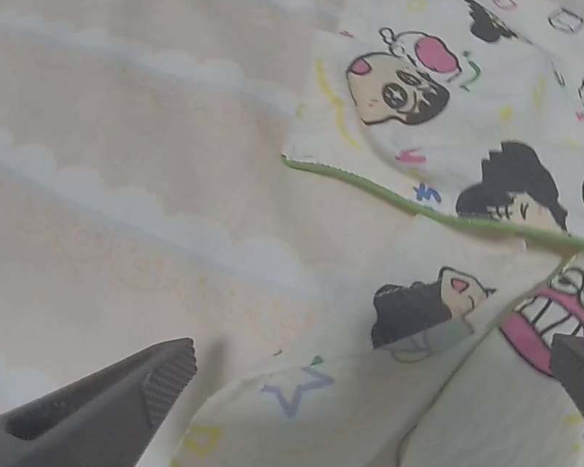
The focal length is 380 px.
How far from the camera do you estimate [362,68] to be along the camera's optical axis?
0.569 ft

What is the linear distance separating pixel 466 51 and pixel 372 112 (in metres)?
0.071

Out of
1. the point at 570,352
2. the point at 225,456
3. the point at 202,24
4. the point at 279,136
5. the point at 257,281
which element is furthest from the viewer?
the point at 202,24

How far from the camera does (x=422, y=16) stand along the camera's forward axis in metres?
0.189

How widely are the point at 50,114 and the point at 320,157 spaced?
13.3 cm

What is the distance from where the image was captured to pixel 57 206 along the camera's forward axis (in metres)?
0.149

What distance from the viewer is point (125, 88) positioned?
17.3 cm

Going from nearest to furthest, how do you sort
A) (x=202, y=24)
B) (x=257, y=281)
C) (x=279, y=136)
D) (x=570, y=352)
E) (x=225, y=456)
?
1. (x=570, y=352)
2. (x=225, y=456)
3. (x=257, y=281)
4. (x=279, y=136)
5. (x=202, y=24)

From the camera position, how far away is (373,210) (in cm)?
14.7

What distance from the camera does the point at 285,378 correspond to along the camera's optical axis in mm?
125

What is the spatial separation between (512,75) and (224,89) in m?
0.145

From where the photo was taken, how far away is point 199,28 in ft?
0.626

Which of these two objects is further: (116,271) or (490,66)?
(490,66)

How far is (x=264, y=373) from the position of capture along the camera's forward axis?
125mm

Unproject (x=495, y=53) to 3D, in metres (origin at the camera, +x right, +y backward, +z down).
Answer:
(0.106, -0.165, -0.094)

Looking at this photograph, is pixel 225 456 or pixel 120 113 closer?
pixel 225 456

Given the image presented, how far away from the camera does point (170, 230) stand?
14.5 cm

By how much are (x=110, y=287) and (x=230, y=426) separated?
6.3 centimetres

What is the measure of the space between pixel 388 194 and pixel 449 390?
77 mm

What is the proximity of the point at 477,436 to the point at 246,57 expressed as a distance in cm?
18.9

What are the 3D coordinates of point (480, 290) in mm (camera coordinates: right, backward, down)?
(68, -129, 23)

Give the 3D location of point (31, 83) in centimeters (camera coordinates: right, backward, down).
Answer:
(-14.1, -17.5, -7.2)
